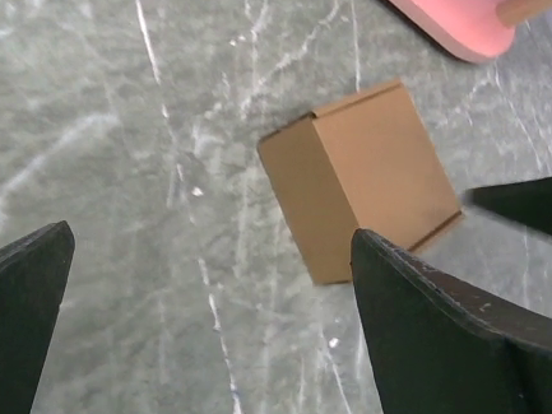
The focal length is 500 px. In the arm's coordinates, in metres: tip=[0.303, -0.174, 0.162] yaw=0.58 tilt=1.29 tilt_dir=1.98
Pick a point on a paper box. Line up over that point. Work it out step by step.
Paper box: at (358, 181)
Spot straight below the gripper: (78, 292)
Gap right in the image ≈ 0.150 m
Gap up in the image ≈ 0.074 m
Image right, in the arm's axes = (cos(yaw), sin(yaw)) = (cos(0.58), sin(0.58)) = (0.836, 0.548)
Image up, in the arm's axes = (-sin(yaw), cos(yaw)) = (-0.548, 0.836)
Move = gap right × image right + gap up × image up = 0.150 × (0.836, 0.548) + 0.074 × (-0.548, 0.836) = (0.085, 0.144) m
Target = tip + move = (0.303, -0.174) + (0.085, 0.144) = (0.388, -0.030) m
Distance to move = √(0.085² + 0.144²) = 0.167 m
Already lined up (within 0.02 m)? 0.167 ≥ 0.02, so no
